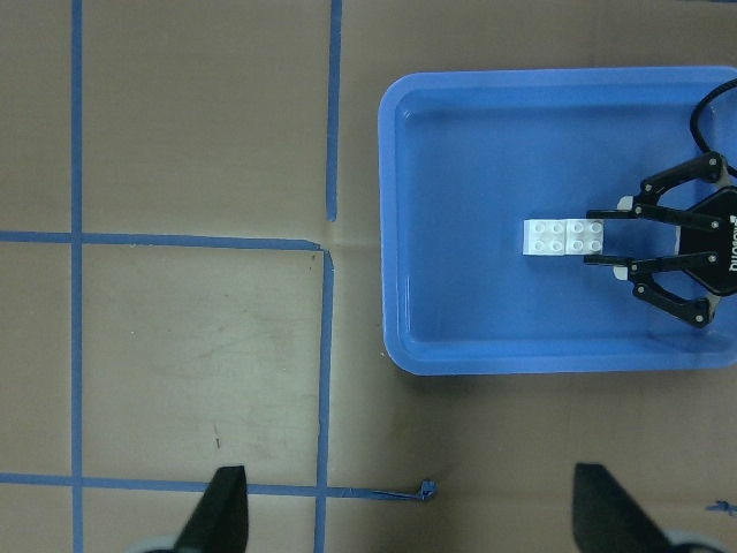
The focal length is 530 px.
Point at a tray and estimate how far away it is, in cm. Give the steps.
Location: (487, 150)
Endpoints: (556, 70), (564, 371)
Apparent size = sqrt((564 - 556)^2 + (371 - 70)^2) = 301 px
Actual size: about 26.3 cm
Distance from the camera = focal length * actual size / apparent size = 530 * 26.3 / 301 = 46.3 cm
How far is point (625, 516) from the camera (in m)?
0.117
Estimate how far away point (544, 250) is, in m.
0.480
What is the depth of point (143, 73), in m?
0.493
